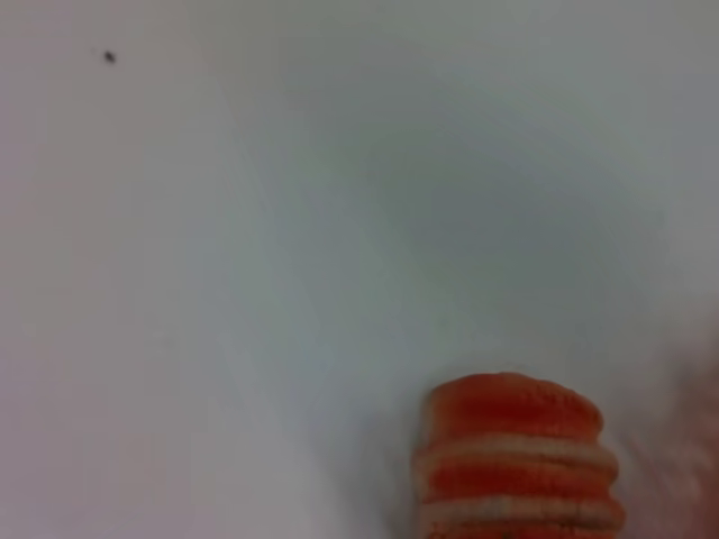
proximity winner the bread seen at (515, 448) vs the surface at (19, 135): the bread seen at (515, 448)
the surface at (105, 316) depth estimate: 22.1 cm
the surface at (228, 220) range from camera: 24.2 cm
